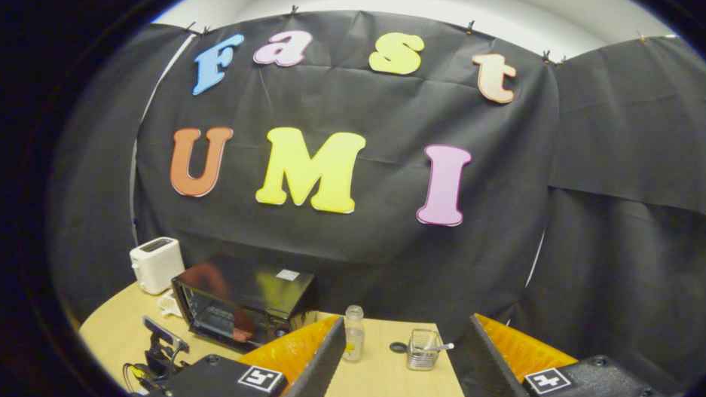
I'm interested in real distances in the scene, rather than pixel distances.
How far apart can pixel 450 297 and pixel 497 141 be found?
64.9 centimetres

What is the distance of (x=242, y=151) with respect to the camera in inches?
30.95

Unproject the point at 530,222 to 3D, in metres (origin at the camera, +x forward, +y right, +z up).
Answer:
(0.687, 0.623, -0.081)

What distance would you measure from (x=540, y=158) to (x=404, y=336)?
0.85 m

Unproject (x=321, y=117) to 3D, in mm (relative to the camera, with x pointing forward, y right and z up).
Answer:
(780, -117, 311)

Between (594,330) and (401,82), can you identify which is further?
(401,82)

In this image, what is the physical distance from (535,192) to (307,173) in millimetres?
804

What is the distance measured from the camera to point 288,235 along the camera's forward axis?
0.80 metres

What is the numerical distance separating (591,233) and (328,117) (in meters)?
0.94

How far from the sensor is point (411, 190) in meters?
0.75

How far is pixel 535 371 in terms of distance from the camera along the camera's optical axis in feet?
0.17

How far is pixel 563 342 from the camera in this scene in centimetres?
38.1

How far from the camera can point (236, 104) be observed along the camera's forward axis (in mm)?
776

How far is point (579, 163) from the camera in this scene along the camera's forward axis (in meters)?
0.53

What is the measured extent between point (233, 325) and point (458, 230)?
0.77m

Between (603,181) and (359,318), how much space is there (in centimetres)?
80.5

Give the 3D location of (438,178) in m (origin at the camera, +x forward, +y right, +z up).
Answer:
(0.734, 0.270, 0.078)

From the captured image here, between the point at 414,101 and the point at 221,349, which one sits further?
the point at 414,101

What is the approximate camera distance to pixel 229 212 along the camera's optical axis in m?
0.79

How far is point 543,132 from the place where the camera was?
67.1 centimetres

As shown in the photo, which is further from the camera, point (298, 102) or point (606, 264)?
point (298, 102)
